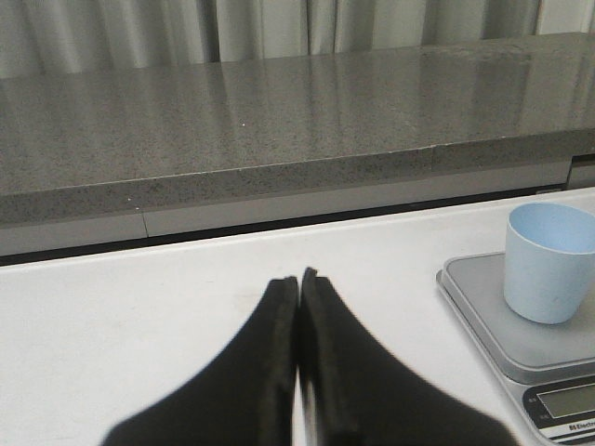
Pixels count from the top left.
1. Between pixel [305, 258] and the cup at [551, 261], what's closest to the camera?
cup at [551, 261]
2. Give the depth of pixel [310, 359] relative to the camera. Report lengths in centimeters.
9.2
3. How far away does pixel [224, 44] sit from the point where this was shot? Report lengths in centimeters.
108.6
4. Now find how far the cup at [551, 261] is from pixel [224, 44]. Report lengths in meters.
0.926
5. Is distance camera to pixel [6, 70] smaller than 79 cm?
No.
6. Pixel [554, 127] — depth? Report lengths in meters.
0.618
